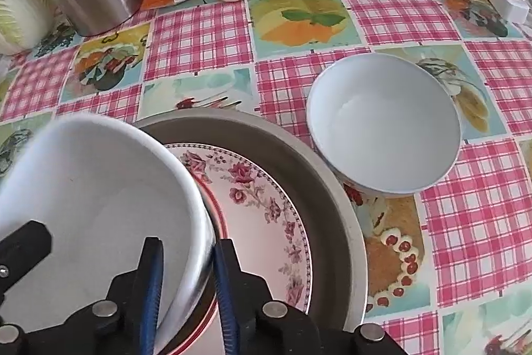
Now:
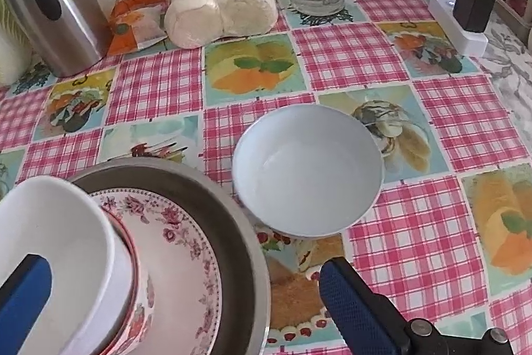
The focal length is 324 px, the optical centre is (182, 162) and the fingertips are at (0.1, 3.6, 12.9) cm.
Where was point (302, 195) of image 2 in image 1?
[378, 149]
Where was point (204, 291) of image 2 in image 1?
[286, 259]
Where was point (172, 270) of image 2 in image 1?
[241, 237]
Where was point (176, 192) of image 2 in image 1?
[246, 145]
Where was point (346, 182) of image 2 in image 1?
[423, 137]
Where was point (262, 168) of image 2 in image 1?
[335, 119]
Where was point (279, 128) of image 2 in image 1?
[350, 76]
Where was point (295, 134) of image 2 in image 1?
[367, 85]
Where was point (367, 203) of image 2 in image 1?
[451, 158]
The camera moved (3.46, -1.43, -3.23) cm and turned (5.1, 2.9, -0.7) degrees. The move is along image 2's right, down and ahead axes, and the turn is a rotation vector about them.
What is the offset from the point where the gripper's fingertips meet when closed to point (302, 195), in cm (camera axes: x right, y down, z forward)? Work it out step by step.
In image 1: (378, 149)
Lens distortion: too large to triangulate
Depth by eye ≈ 23.9 cm
Right of the camera ≈ 9.3 cm
Down from the camera ≈ 2.6 cm
Offset = (right, down, depth) − fingertips = (9.3, 2.6, 23.9) − (0.1, 3.6, 12.9) = (9.2, -1.0, 11.0) cm
Is that point where the fingertips would close? no
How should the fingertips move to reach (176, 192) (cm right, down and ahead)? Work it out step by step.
In image 1: (246, 145)
Lens distortion: small
Corrected for the turn = (246, 145) rotated by (-5.1, -2.9, 0.7) degrees = (229, 175)
Parallax in x = 229 − 176 = 53 px
Pixels from centre = 229 − 182 = 47 px
Depth = (focal length × move right − pixels from centre × move ahead) / parallax = (324 × 3.46 − 47 × (-3.23)) / 53 = (1121.04 − (-151.81)) / 53 = 1272.85 / 53 = 24.0 cm
Right of the camera = (x − centre x) × depth / focal length = (176 − 182) × 24.0 / 324 = -0.4 cm
Down from the camera = (y − centre y) × depth / focal length = (192 − 162) × 24.0 / 324 = 2.2 cm
Offset = (right, down, depth) − fingertips = (-0.4, 2.2, 24.0) − (0.1, 3.6, 12.9) = (-0.5, -1.4, 11.1) cm
Is that point where the fingertips would close? no
